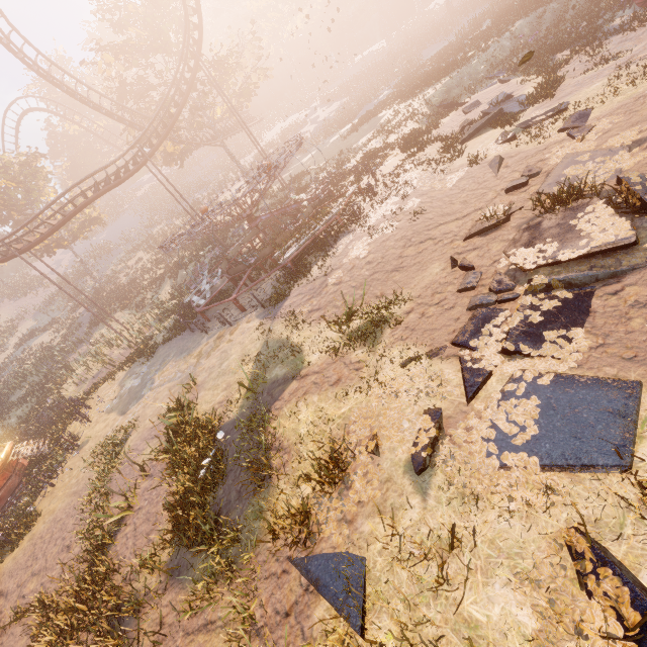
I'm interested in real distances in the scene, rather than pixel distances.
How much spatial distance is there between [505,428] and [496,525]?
4.61 feet

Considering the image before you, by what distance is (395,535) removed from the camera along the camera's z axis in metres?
4.50

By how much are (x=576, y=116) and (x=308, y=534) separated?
14.0m

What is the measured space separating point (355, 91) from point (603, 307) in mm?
54132

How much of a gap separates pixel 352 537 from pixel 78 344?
34.7m

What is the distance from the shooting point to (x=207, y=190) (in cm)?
4794

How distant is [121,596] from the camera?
675 centimetres

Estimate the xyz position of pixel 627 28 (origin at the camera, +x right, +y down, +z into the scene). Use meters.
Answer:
(12.40, -12.03, 13.20)

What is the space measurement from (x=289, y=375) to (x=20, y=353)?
4656cm

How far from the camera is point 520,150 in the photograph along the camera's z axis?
1115 centimetres

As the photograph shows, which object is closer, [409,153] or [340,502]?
[340,502]

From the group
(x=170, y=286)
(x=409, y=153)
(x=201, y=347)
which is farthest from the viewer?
(x=170, y=286)

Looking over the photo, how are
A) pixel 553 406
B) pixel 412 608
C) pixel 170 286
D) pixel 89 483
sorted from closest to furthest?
pixel 412 608
pixel 553 406
pixel 89 483
pixel 170 286

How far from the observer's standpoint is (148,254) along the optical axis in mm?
43250

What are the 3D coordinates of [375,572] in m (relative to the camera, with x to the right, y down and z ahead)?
(0.70, 3.37, 4.38)

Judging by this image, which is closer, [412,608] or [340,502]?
[412,608]

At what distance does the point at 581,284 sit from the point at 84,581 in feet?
41.8

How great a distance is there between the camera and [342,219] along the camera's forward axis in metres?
15.4

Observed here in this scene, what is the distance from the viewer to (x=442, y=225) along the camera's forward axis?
1034 cm

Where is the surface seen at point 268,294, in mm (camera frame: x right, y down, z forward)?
(-2359, -1234, 13852)

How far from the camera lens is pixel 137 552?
23.5 feet

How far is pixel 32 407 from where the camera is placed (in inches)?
982
